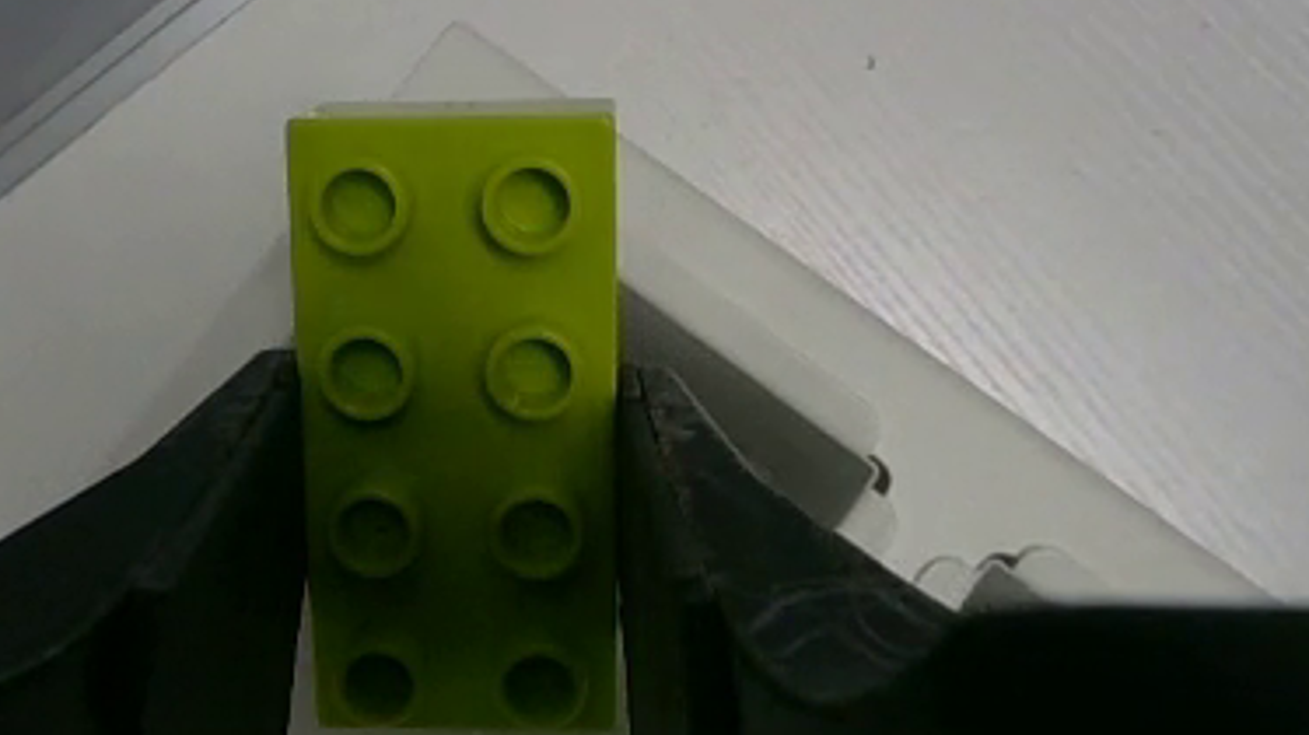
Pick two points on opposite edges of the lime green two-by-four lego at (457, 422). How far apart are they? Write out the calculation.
Real span ≈ 6.3 cm
Endpoints: (452, 108), (463, 731)
Span in pixels = √((463 - 452)² + (731 - 108)²) = 623 px
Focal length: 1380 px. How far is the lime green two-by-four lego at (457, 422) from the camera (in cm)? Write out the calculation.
Depth = focal length · real span / span in pixels = 1380 · 6.3 / 623 = 14.0 cm
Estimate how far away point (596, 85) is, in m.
0.33
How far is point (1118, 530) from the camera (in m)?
0.18
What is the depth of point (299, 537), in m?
0.13
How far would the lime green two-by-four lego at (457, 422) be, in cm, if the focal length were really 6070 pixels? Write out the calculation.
Depth = focal length · real span / span in pixels = 6070 · 6.3 / 623 = 61.4 cm
